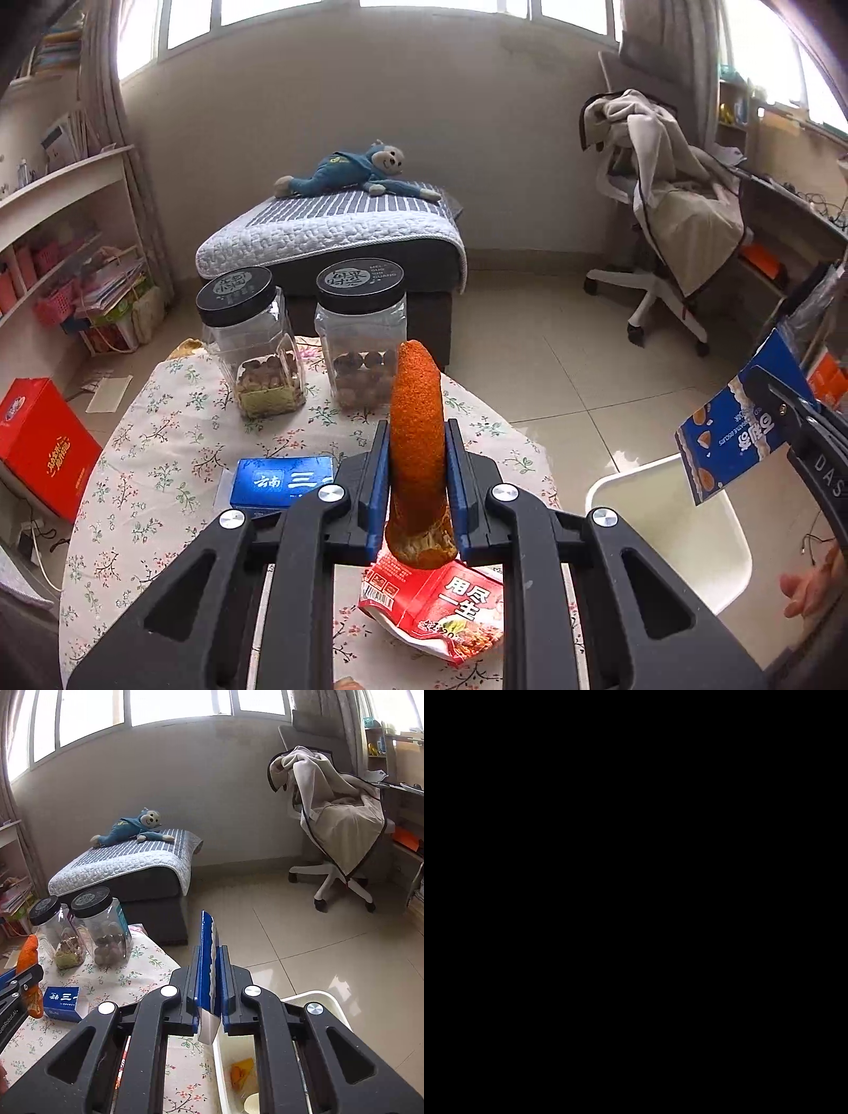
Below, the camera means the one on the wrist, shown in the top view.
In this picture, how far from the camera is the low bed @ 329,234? 22.0 inches.
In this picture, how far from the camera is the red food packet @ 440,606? 7.4 inches.
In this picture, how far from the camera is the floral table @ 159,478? 11.3 inches.
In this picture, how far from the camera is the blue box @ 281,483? 10.5 inches.
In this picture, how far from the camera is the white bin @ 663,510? 13.5 inches.
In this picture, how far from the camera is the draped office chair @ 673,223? 23.7 inches.
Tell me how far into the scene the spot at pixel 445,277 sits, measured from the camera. 24.0 inches.
